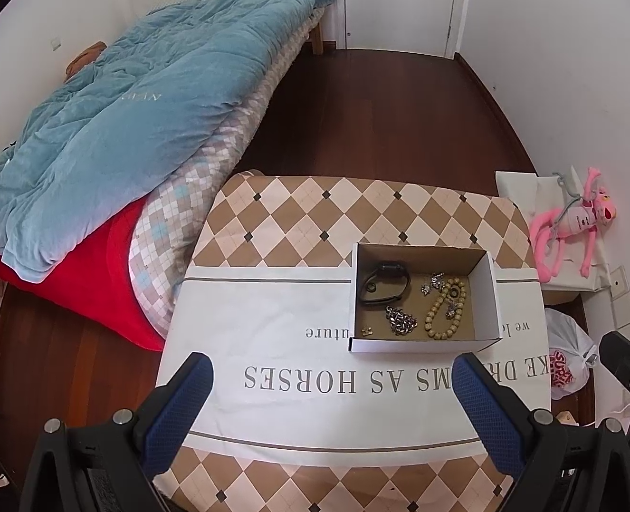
pixel (535, 60) distance from lens	793 millimeters
pixel (276, 334) depth value	375 millimeters
pixel (288, 76)–pixel (535, 60) distance	1450 millimeters
pixel (437, 218) camera distance	446 millimeters
